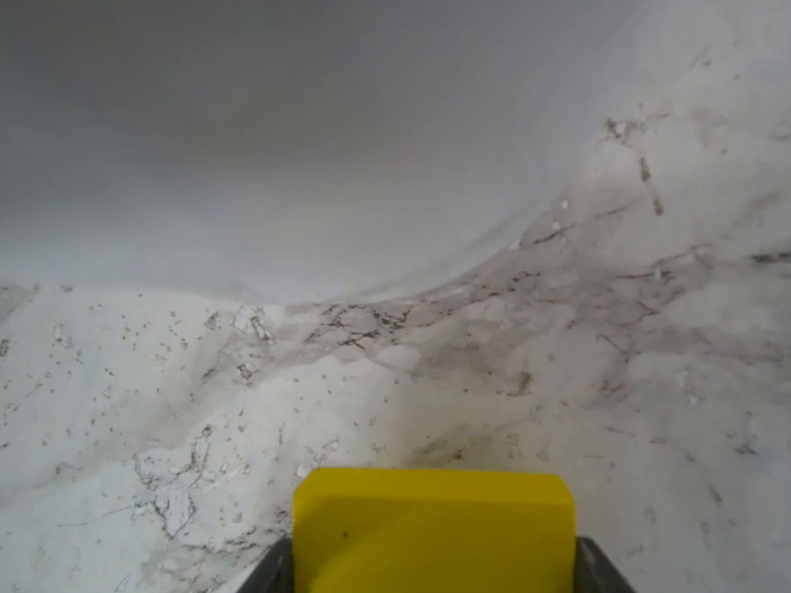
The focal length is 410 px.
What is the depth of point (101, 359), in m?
0.16
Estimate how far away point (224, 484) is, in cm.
13.9
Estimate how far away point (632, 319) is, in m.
0.11
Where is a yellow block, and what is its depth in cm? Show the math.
Location: (426, 552)
Opposite edges: (292, 547), (574, 559)
Span in the image = √((574 − 292)² + (559 − 547)²) = 282 px
True span ≈ 5.9 cm
Distance from the camera = focal length × true span / span in the image = 410 × 5.9 / 282 = 8.6 cm
